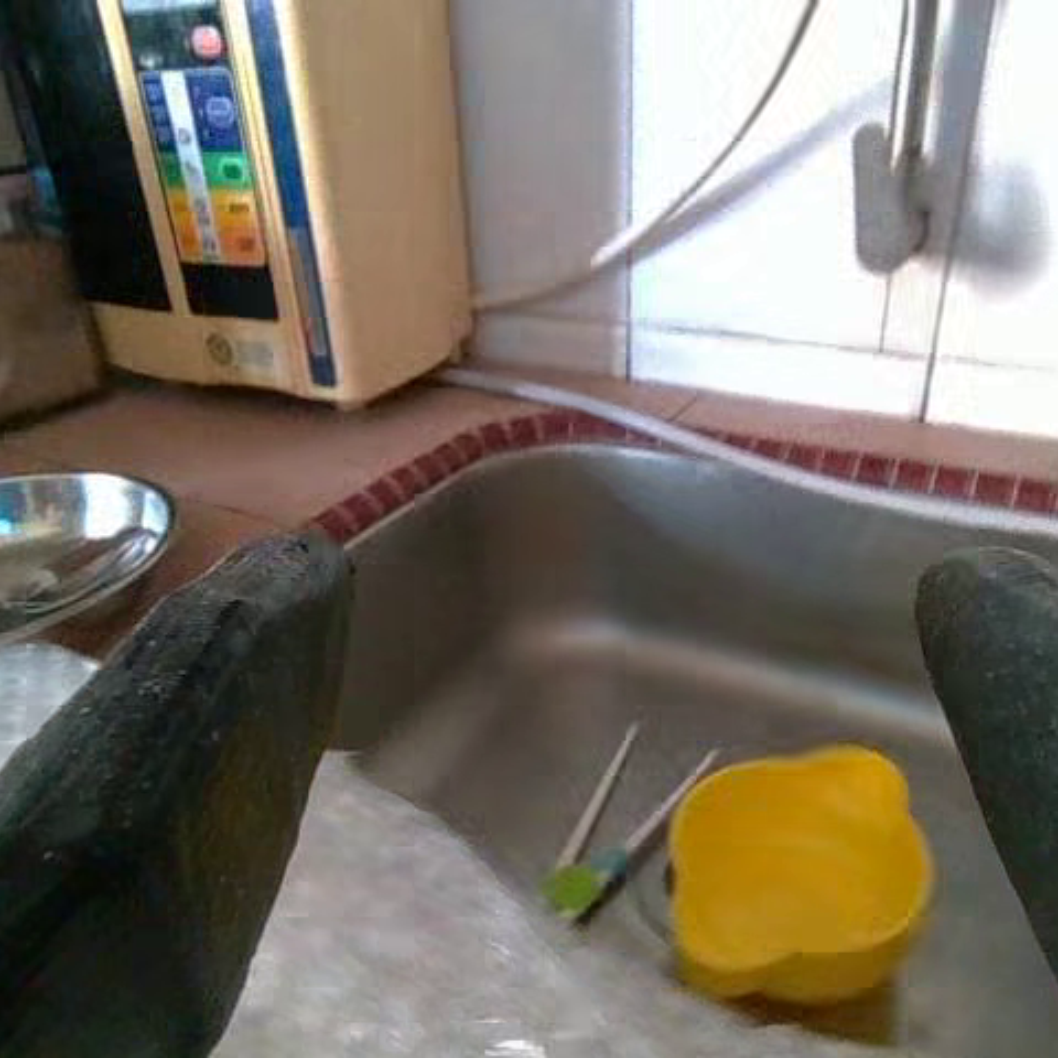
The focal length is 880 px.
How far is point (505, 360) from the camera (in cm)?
65.4
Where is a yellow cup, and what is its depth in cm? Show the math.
Pixel: (799, 871)
Endpoints: (671, 880), (934, 873)
Span in pixels = √((934 - 671)² + (880 - 873)²) = 263 px
Actual span ≈ 11.1 cm
Distance from the camera = focal length × actual span / span in pixels = 880 × 11.1 / 263 = 37.1 cm
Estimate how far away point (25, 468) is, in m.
0.509
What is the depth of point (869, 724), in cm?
50.1
